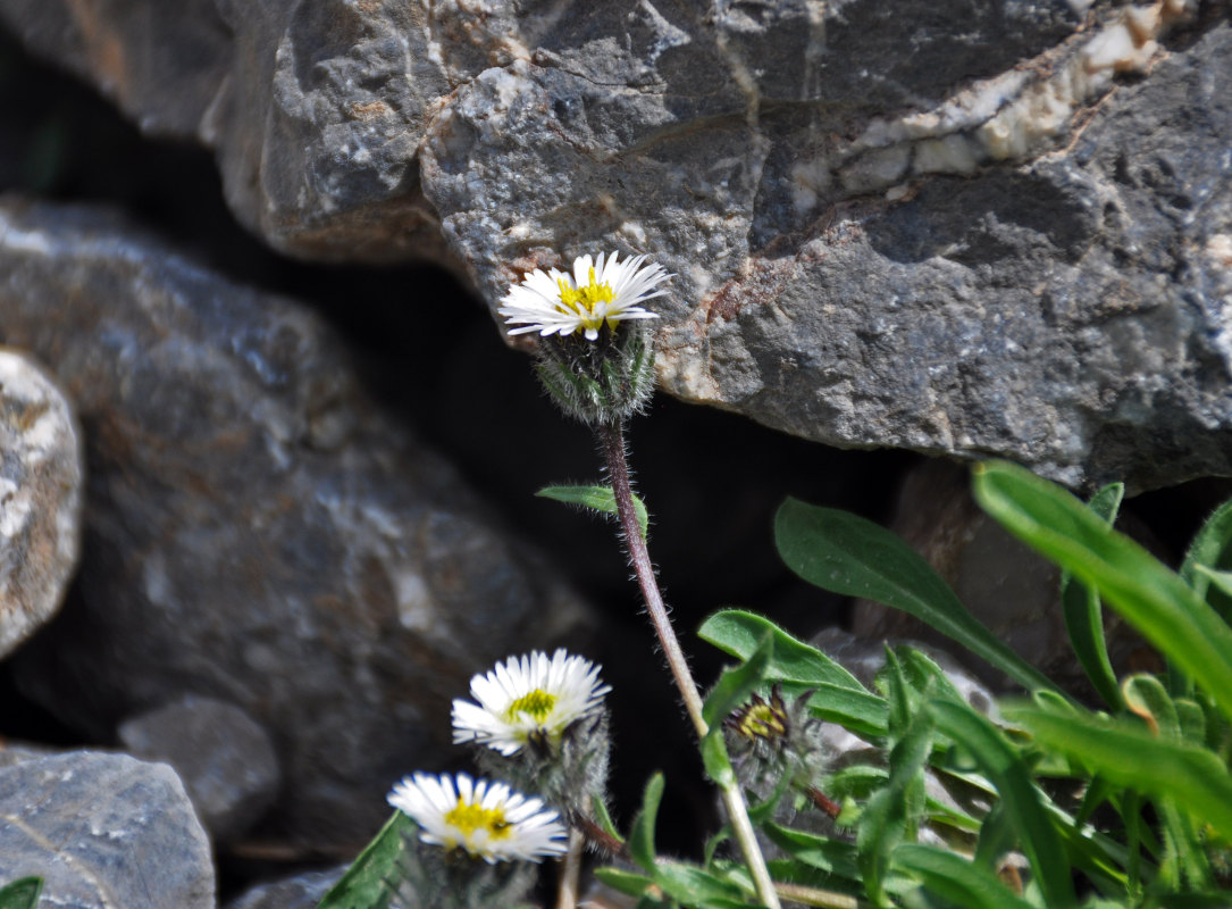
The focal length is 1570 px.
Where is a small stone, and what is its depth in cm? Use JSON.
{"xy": [211, 760], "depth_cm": 24.7}
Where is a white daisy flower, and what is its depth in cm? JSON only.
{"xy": [479, 818], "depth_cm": 17.6}
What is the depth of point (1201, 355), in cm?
19.6
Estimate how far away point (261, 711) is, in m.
0.256
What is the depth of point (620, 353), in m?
0.195
